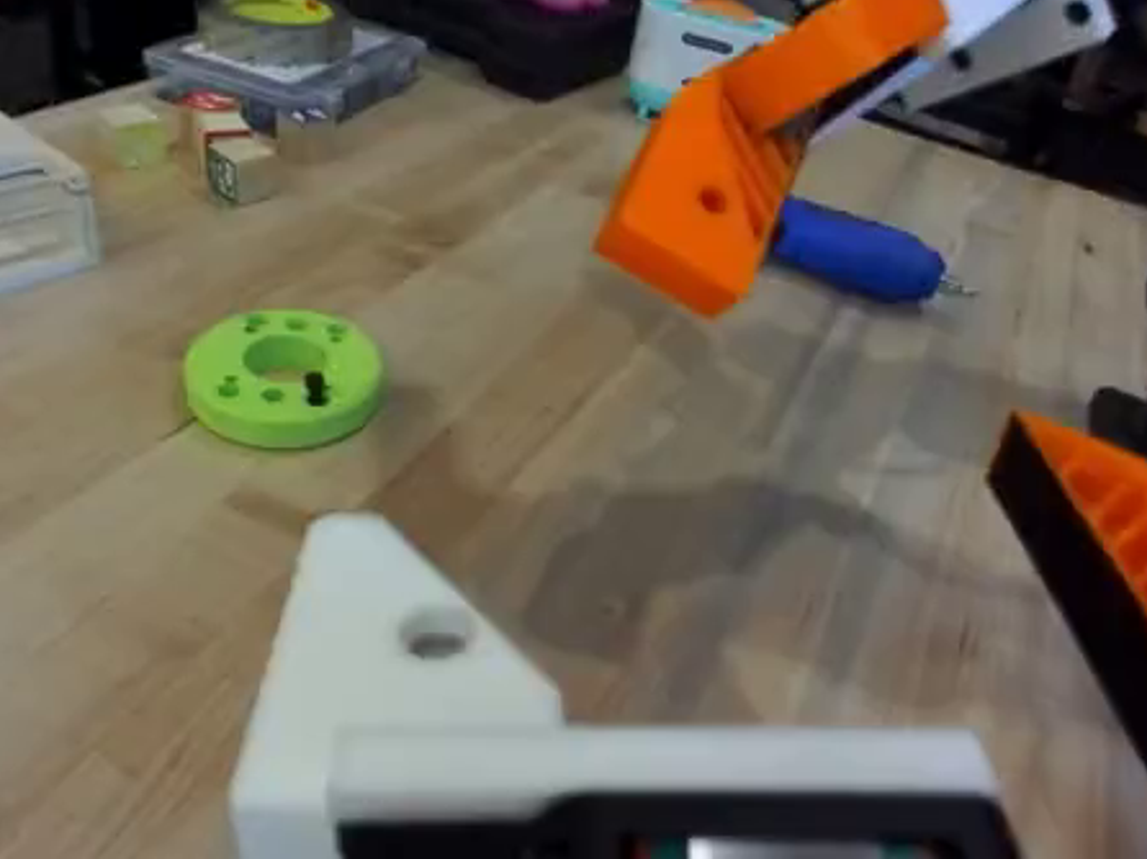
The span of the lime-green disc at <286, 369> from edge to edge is 86 mm.
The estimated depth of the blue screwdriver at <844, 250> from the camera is 595 mm.
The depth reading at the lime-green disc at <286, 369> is 453 mm.
